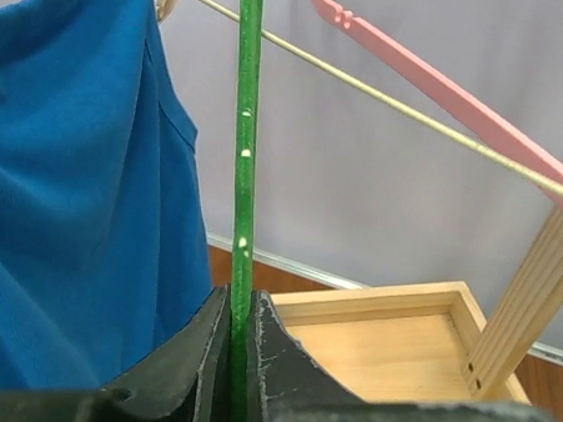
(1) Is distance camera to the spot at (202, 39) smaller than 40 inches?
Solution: Yes.
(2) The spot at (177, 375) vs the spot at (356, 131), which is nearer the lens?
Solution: Should be the spot at (177, 375).
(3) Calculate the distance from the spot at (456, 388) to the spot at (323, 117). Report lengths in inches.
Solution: Close to 13.7 inches.
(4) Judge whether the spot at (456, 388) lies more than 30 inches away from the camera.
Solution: No.
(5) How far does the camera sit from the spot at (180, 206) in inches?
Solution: Depth: 15.7 inches.
